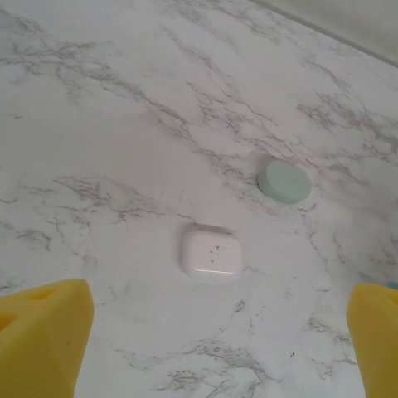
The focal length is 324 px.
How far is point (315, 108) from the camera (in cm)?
45.2
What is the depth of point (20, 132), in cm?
28.0
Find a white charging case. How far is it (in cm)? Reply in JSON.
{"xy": [210, 251], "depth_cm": 29.5}
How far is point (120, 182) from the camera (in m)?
0.30
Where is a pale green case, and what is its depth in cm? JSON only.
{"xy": [284, 180], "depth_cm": 35.4}
